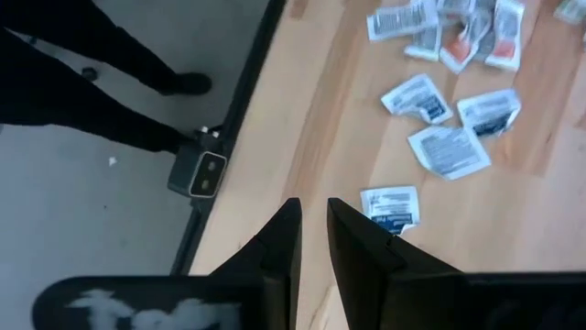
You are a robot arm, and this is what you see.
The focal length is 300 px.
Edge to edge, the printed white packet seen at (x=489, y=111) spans 1.9 inches.
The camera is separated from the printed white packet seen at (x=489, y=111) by 10.2 inches.
